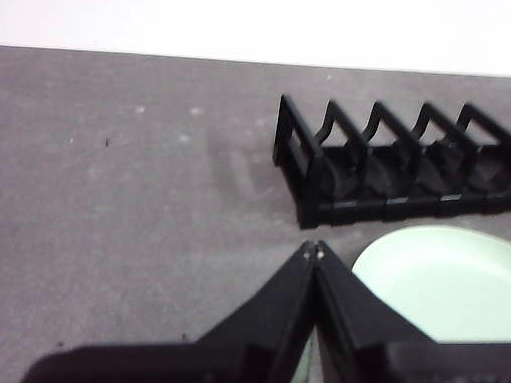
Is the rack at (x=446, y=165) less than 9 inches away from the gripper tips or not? nope
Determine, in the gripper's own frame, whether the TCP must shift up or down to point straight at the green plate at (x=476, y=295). down
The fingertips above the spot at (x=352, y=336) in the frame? yep
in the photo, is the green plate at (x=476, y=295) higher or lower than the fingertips lower
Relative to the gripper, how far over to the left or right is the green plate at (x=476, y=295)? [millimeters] 130 millimeters to the right
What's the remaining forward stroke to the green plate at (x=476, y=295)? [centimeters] about 19 centimeters
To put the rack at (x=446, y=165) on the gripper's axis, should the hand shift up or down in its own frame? down
